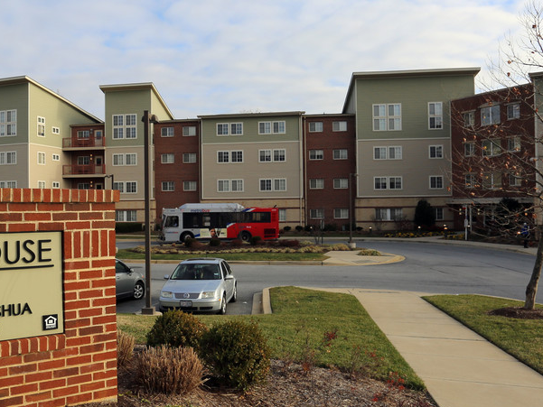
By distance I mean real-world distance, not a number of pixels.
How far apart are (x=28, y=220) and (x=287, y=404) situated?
345 cm

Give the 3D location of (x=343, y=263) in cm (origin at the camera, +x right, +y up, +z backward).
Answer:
(345, -305, -2704)

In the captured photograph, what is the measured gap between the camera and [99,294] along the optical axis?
504 centimetres

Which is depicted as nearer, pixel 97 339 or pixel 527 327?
pixel 97 339

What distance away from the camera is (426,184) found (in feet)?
180

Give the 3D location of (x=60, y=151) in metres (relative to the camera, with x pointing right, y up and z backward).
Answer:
(-24.10, 6.04, -55.15)

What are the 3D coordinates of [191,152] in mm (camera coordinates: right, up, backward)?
(-8783, 5548, -54517)

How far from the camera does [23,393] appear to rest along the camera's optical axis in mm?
4429

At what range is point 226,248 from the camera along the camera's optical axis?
3370cm

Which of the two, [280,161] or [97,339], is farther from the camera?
[280,161]

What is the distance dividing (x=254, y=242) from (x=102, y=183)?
90.0 feet

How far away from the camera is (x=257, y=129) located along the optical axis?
54823mm

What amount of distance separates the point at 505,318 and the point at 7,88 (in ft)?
170

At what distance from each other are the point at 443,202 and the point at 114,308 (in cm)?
5222

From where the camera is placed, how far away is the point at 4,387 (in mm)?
4311

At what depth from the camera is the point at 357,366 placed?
24.7ft

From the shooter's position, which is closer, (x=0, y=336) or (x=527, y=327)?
(x=0, y=336)

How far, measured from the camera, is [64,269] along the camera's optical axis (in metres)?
4.78

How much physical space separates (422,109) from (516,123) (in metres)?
13.0

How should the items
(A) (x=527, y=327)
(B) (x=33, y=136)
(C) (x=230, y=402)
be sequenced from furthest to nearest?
(B) (x=33, y=136) → (A) (x=527, y=327) → (C) (x=230, y=402)

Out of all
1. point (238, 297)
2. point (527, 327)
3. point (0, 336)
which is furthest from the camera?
point (238, 297)

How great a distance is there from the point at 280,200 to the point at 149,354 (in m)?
48.9

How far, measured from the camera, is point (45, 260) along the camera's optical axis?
4.68 m
